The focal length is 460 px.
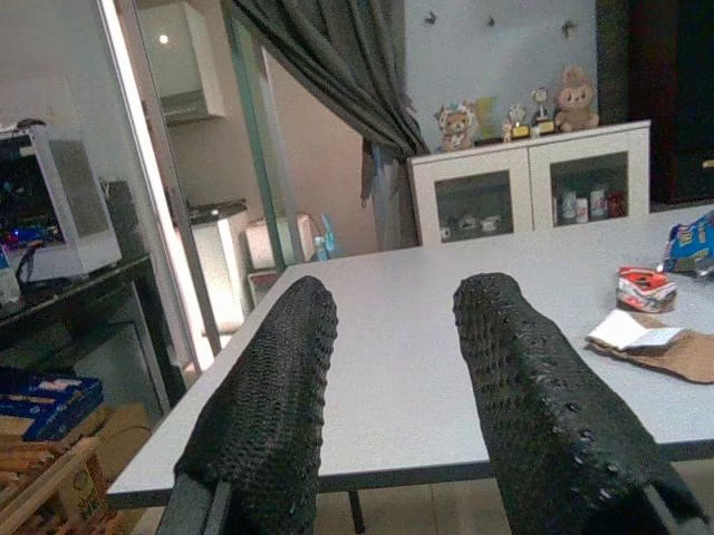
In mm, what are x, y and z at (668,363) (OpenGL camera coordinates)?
(258, -80, -375)

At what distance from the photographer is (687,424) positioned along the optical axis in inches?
12.27

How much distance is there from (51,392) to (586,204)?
150.2 centimetres

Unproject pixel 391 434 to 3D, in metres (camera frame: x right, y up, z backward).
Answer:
(0.025, -0.133, -0.360)

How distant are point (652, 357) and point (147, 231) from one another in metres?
1.55

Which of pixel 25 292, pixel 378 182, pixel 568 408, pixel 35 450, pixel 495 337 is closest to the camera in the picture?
pixel 568 408

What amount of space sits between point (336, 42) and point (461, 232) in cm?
72.4

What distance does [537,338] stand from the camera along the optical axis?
0.07 metres

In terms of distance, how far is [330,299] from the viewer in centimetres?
10.0

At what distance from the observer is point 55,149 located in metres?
1.15

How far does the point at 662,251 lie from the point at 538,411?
0.73 meters

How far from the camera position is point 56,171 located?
1144 millimetres

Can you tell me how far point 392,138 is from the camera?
152.2 cm

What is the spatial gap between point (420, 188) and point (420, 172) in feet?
0.16

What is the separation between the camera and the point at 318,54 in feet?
4.73

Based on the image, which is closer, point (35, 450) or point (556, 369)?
point (556, 369)

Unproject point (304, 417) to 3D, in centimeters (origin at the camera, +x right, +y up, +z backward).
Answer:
(-0.8, -2.1, -6.3)

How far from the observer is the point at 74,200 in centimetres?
119.4

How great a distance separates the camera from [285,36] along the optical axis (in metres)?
1.43

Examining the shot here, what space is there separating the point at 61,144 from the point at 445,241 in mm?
1083

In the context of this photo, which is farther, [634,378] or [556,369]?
[634,378]

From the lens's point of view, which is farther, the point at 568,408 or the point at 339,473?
the point at 339,473

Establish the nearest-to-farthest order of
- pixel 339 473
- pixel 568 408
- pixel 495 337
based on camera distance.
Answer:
pixel 568 408
pixel 495 337
pixel 339 473
